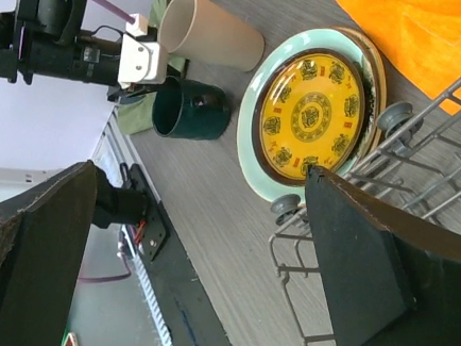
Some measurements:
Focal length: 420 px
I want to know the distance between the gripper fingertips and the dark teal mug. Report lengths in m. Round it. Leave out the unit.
0.42
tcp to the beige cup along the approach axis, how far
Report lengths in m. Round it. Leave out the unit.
0.33
